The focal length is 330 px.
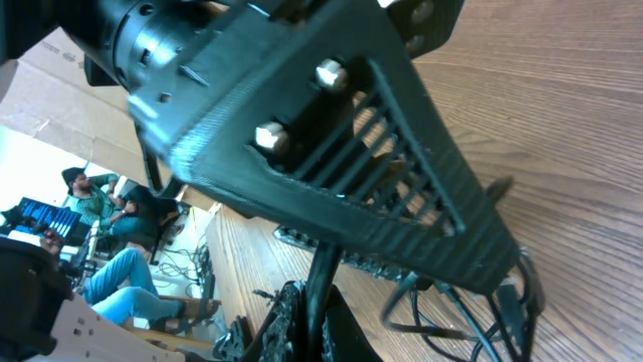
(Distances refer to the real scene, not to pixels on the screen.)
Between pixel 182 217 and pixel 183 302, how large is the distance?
1.881 meters

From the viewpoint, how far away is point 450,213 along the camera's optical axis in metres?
0.078

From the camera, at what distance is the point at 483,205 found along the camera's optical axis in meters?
0.079

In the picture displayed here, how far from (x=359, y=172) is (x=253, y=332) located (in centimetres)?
59.4

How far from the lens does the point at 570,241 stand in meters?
0.301

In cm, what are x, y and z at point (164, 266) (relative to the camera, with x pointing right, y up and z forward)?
(-150.7, -85.6, 316.2)

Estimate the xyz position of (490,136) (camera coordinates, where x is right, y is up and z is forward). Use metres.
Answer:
(0.216, 0.054, 0.408)

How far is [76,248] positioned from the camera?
2256mm

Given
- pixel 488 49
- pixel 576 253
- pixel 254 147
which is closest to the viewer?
pixel 254 147

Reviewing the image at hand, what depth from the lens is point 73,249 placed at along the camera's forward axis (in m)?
2.246

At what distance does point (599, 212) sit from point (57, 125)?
0.943m

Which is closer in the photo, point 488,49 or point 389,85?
point 389,85

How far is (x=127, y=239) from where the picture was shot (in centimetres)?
319.2

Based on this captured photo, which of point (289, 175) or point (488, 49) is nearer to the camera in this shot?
point (289, 175)

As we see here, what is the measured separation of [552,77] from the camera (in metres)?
0.382

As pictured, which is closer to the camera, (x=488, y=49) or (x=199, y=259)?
(x=488, y=49)

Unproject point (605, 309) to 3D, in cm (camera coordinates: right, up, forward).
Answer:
(23.5, -10.7, 26.5)

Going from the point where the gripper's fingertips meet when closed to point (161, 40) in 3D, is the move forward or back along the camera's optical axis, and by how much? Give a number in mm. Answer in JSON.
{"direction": "forward", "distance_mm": 24}

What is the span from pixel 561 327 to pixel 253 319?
0.482m

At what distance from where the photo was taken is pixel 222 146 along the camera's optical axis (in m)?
0.070

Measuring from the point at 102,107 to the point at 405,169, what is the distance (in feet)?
2.772

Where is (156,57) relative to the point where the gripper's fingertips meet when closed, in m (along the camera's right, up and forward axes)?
(-0.059, 0.079, 0.023)

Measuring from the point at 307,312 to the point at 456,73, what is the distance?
509 mm

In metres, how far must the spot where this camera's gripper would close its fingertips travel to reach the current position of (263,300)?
0.556

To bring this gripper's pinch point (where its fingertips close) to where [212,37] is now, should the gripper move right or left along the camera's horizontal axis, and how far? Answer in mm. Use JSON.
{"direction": "left", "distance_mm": 28}

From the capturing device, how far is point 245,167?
71mm

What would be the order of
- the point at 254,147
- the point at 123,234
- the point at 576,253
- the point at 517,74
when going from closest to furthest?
the point at 254,147, the point at 576,253, the point at 517,74, the point at 123,234
